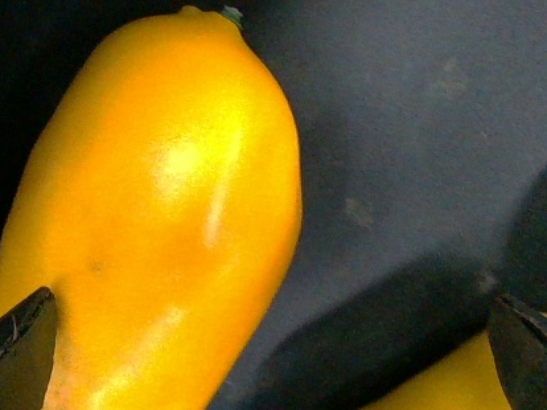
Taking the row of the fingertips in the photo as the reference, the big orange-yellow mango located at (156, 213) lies above it.
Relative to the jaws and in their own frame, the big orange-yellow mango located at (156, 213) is 2 cm left, 2 cm up and 1 cm forward.
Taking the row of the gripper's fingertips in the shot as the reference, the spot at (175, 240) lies above it.
